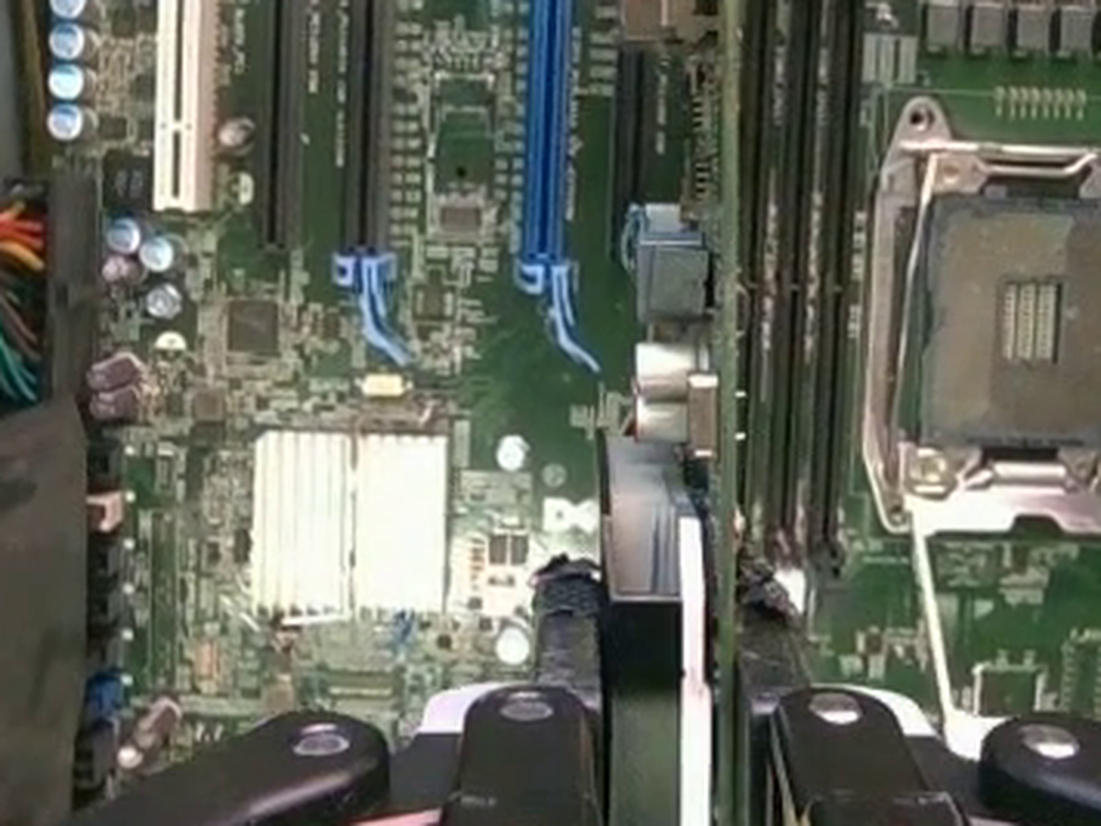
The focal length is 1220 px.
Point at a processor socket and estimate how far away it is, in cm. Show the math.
Location: (1037, 317)
Opposite edges: (1021, 518), (1030, 147)
Size in the image = √((1030 − 1021)² + (518 − 147)²) = 371 px
Physical size ≈ 8.6 cm
Depth = focal length × physical size ÷ size in the image = 1220 × 8.6 ÷ 371 = 28.3 cm
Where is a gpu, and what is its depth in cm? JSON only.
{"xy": [657, 561], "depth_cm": 14.0}
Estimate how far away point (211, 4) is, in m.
0.277
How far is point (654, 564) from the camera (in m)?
0.140
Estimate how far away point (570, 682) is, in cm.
11.8
